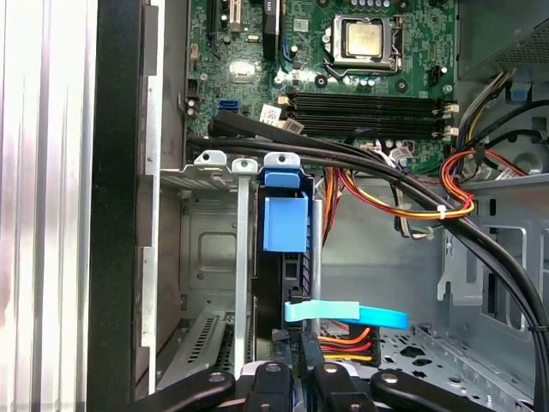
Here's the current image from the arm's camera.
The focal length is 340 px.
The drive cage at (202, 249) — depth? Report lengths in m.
0.312

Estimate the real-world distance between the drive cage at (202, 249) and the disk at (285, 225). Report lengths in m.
0.169

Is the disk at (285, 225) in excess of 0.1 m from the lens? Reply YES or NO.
YES.

